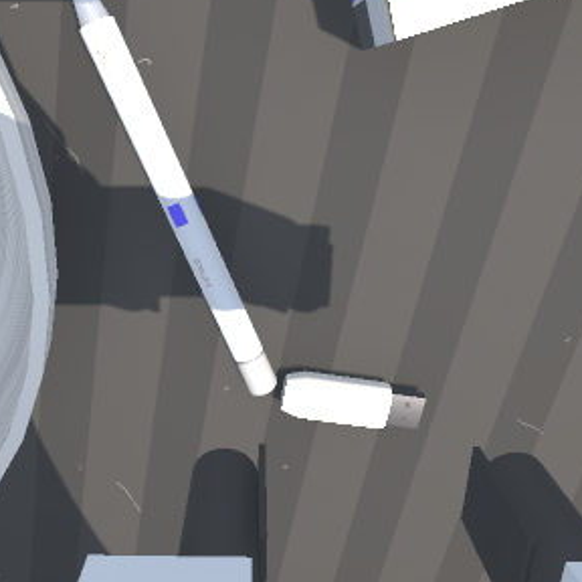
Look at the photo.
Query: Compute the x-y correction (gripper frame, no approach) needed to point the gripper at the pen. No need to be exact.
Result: 5 centimeters to the left / 5 centimeters up
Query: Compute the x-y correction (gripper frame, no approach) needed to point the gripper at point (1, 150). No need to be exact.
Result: 8 centimeters to the left / 6 centimeters up
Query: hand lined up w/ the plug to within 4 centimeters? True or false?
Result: true
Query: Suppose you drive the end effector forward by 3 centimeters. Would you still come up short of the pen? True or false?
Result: true
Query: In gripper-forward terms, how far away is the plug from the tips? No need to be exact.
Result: 7 centimeters
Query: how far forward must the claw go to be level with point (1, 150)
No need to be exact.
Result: 6 centimeters
